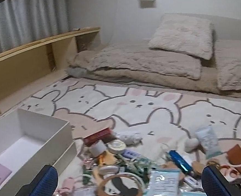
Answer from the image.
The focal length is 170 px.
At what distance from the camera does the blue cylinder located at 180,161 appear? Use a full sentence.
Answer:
The depth of the blue cylinder located at 180,161 is 0.390 m.
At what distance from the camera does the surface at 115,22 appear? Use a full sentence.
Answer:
The depth of the surface at 115,22 is 1.334 m.
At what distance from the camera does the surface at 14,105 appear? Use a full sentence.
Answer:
The depth of the surface at 14,105 is 0.778 m.
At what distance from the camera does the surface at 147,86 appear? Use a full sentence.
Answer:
The depth of the surface at 147,86 is 0.904 m.
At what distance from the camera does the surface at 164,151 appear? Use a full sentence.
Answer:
The depth of the surface at 164,151 is 0.459 m.
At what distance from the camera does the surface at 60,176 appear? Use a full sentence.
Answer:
The depth of the surface at 60,176 is 0.417 m.
